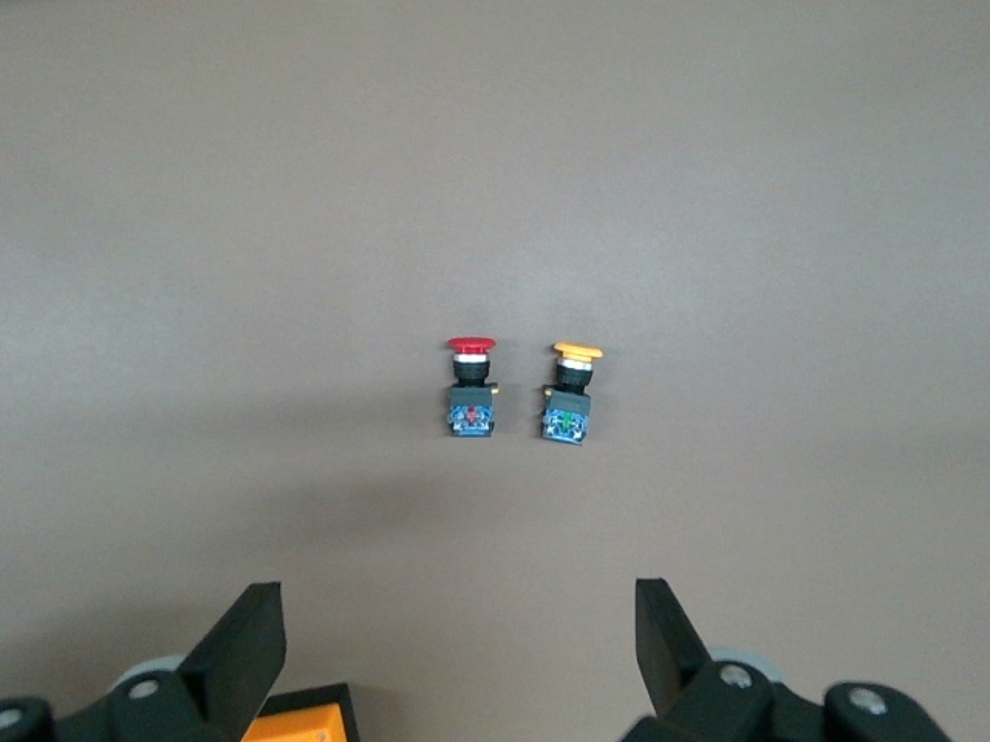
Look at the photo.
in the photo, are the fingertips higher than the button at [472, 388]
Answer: no
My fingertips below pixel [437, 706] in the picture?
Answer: no
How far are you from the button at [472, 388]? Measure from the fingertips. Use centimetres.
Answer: 31.1cm
